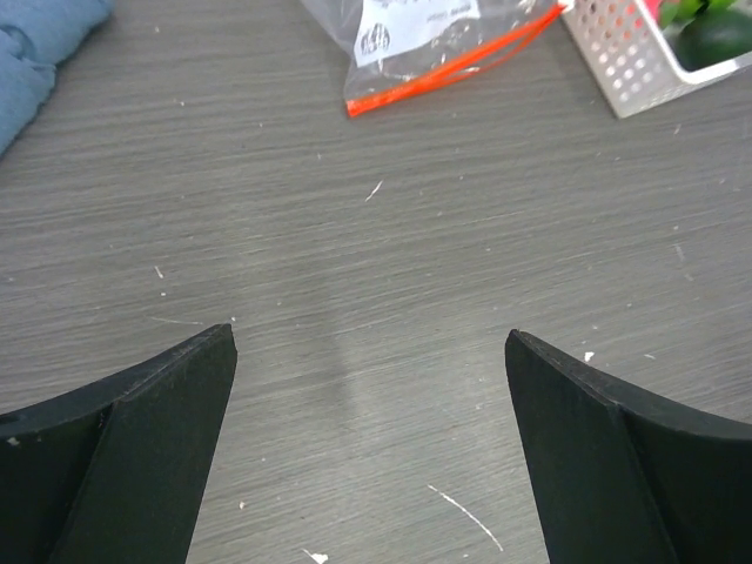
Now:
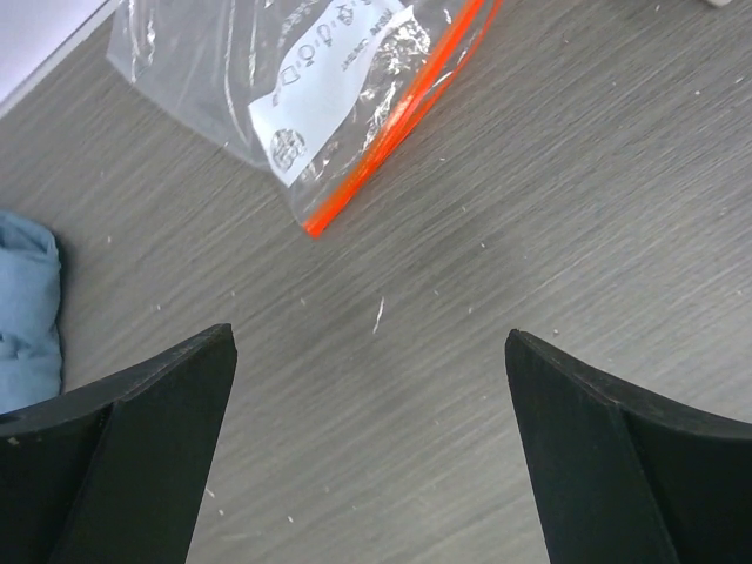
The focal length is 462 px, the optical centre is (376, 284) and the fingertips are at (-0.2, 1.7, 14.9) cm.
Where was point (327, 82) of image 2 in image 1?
[415, 21]
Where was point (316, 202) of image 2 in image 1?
[371, 90]
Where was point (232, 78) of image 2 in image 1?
out of view
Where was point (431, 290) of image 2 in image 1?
[418, 190]
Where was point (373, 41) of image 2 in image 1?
[450, 17]
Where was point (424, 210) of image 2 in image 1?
[431, 139]
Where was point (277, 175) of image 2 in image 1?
[355, 54]
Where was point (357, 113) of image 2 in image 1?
[422, 52]
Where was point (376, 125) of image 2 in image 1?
[428, 68]
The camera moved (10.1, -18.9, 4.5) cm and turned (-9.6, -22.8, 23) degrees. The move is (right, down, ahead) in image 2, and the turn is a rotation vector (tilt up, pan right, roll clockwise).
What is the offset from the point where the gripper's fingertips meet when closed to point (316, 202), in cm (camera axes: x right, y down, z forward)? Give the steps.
Match in image 1: (371, 90)
Lens distortion: small
Corrected for the turn = (371, 90) rotated by (9.6, 22.8, -23) degrees = (460, -38)
Disparity in y = -38 - 202 = -240 px
Pixels from centre = -38 - 284 = -322 px
Depth = (focal length * move down - pixels from centre * move ahead) / disparity = (462 * (-18.9) - (-322) * 4.5) / (-240) = (-8731.8 - (-1449)) / (-240) = -7282.8 / (-240) = 30.3 cm
Right of the camera = (x - centre x) * depth / focal length = (316 - 376) * 30.3 / 462 = -3.9 cm
Down from the camera = (y - centre y) * depth / focal length = (202 - 284) * 30.3 / 462 = -5.4 cm
Offset = (right, down, depth) - fingertips = (-3.9, -5.4, 30.3) - (-0.2, 1.7, 14.9) = (-3.7, -7.1, 15.4) cm
If I closed now, would that point be between the fingertips? no
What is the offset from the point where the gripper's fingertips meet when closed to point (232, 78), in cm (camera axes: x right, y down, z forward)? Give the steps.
Match in image 1: out of view, so can't triangulate
Estimated depth: about 29.6 cm
Right of the camera = (x - centre x) * depth / focal length = (232 - 376) * 29.6 / 462 = -9.2 cm
Down from the camera = (y - centre y) * depth / focal length = (78 - 284) * 29.6 / 462 = -13.2 cm
Offset = (right, down, depth) - fingertips = (-9.2, -13.2, 29.6) - (-0.2, 1.7, 14.9) = (-9.0, -14.9, 14.7) cm
If I closed now, would that point be between the fingertips? no
